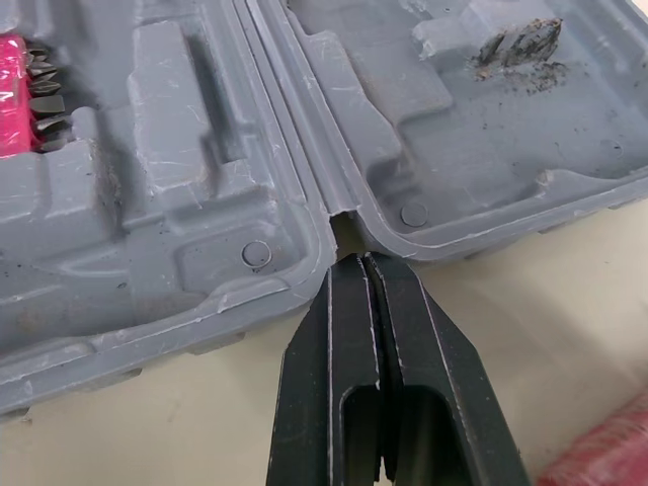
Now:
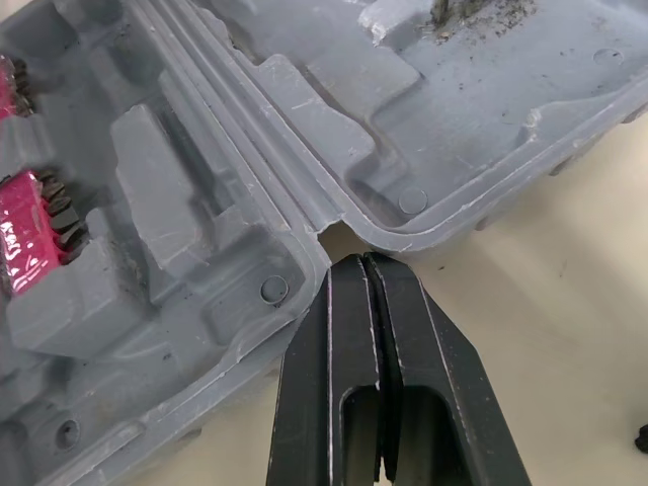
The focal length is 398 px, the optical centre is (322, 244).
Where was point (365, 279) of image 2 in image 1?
on the gripper
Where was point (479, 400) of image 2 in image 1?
on the gripper
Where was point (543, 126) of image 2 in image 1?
moved
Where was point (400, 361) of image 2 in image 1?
on the gripper
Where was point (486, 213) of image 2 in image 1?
moved
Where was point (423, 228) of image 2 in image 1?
moved
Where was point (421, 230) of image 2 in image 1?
moved
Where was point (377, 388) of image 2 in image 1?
on the gripper
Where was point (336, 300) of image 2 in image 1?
on the gripper
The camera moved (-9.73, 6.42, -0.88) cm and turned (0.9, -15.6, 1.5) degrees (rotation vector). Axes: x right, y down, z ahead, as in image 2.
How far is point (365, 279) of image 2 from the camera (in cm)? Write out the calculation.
Same point in image 1: it moves with the camera, so can't triangulate
Estimated depth ≈ 8.1 cm
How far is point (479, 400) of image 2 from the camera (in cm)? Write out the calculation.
Same point in image 1: it moves with the camera, so can't triangulate
Estimated depth ≈ 5.6 cm
